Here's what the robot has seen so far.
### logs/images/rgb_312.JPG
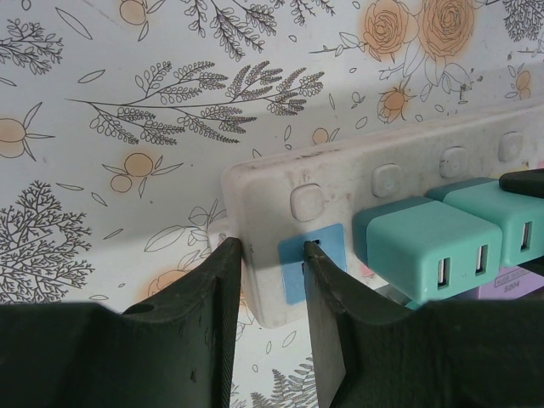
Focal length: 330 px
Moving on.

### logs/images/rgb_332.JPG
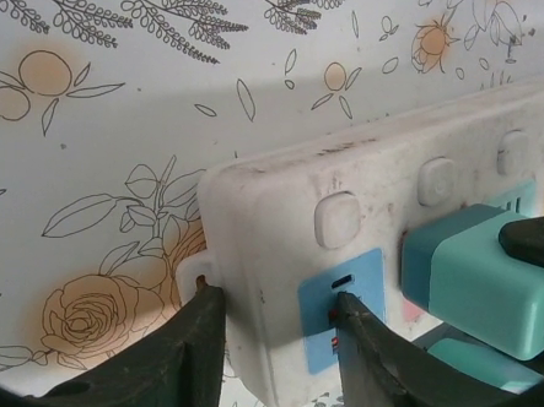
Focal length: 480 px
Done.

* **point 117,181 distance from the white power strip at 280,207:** 46 mm
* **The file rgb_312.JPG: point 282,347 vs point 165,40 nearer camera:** Point 165,40
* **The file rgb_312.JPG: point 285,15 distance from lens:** 151 mm
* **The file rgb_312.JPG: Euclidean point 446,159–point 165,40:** 143 mm
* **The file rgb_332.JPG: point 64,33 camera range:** 119 mm
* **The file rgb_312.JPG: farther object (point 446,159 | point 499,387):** Point 446,159
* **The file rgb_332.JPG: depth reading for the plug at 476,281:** 131 mm
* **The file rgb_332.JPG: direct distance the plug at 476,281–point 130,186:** 100 mm
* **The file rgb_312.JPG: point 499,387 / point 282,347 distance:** 187 mm
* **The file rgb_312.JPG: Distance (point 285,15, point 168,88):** 63 mm
